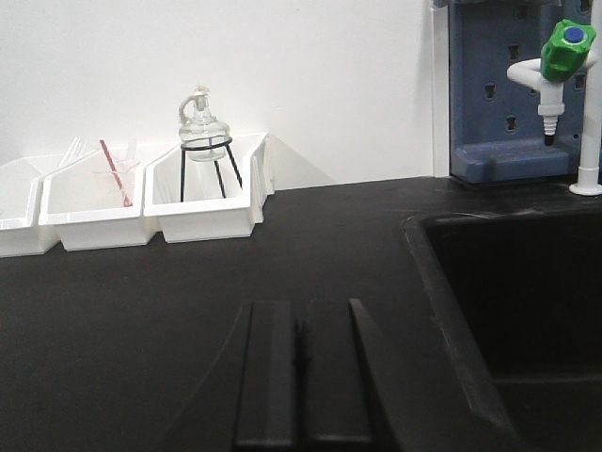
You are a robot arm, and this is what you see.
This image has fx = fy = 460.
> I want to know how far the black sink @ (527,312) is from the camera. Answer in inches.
28.3 inches
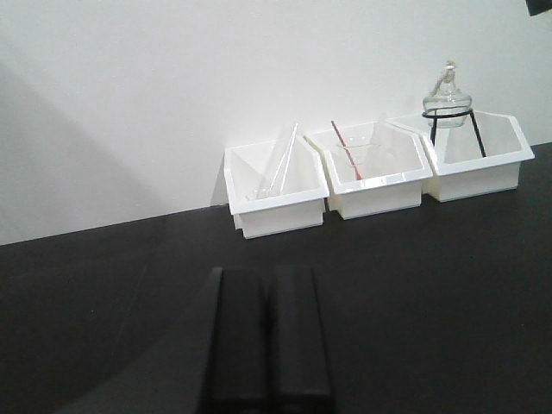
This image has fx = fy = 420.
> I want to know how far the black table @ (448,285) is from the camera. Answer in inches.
18.3 inches
